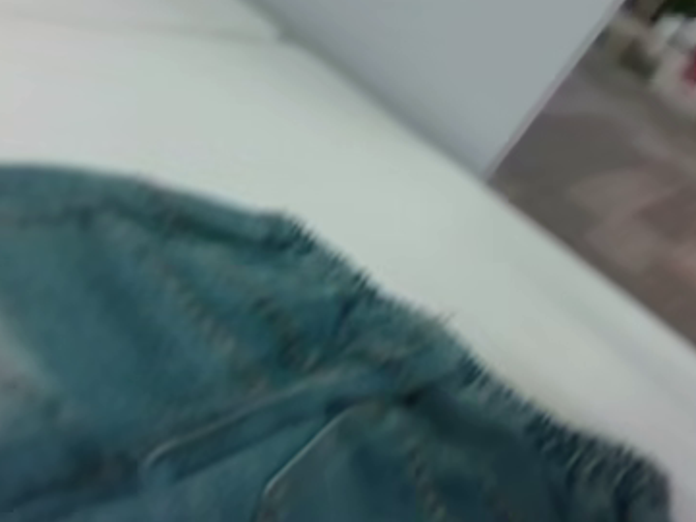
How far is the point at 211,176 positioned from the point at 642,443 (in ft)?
0.906

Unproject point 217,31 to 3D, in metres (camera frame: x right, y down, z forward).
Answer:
(-0.097, -0.171, 0.871)

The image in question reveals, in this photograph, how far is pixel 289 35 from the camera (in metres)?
0.997

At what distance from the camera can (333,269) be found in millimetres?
585

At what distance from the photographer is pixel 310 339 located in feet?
1.707

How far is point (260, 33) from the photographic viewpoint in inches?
37.00

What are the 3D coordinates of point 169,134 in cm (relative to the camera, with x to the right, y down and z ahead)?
(-9.8, -7.0, 63.9)

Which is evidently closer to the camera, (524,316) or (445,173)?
(524,316)

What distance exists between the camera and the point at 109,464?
0.338 meters

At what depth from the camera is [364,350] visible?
1.630 ft

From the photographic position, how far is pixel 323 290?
55.6cm

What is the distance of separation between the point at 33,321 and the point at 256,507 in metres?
0.107

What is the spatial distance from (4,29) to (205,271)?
21.4 centimetres

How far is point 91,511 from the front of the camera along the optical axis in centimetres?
30.2

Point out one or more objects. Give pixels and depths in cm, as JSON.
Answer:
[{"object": "waist", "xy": [513, 428], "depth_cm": 54.1}]

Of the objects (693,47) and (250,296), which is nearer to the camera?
(250,296)

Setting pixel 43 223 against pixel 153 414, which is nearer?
pixel 153 414
